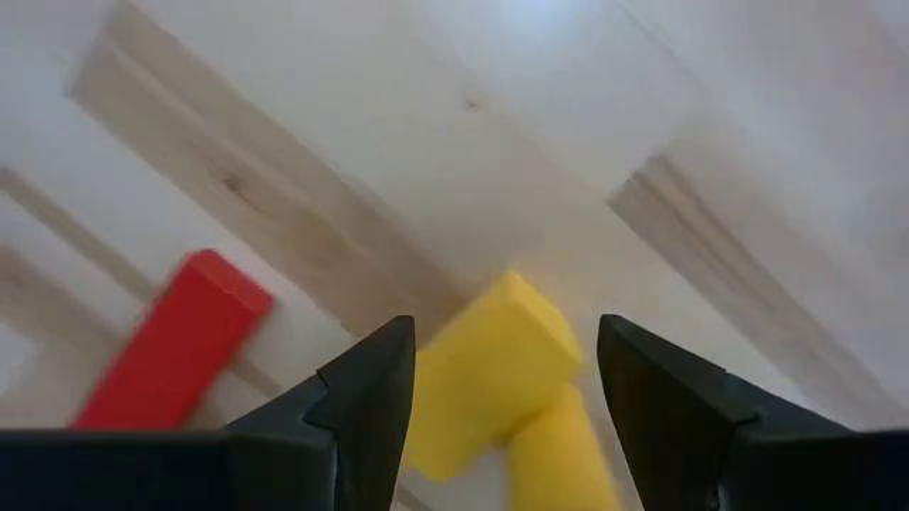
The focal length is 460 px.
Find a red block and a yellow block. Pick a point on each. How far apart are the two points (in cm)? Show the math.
Red block: pixel (213, 305), depth ≈ 14.7 cm
Yellow block: pixel (500, 359), depth ≈ 12.8 cm
Difference in the image plane ≈ 9.2 cm
Depth difference = 14.7 - 12.8 = 1.9 cm
Distance = √(difference in the image plane² + depth difference²) = √(9.2² + 1.9²) = 9.4 cm
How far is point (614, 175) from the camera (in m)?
0.140
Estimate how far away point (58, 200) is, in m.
0.154
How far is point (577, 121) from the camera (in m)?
0.137
